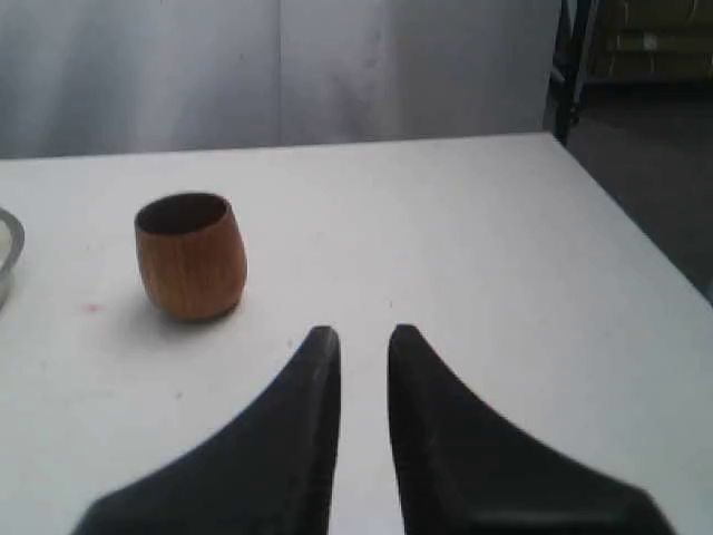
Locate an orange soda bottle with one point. Not in the image
Need depth of pixel (534,232) from the camera. Roughly is fine. About 512 mm
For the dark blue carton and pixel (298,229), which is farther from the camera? No dark blue carton in this image
Where along the depth axis is pixel (213,77), counting from the camera? Roughly is fine. About 814 mm
Hey, which is nearer the camera, pixel (421,146) or the wooden cup? The wooden cup
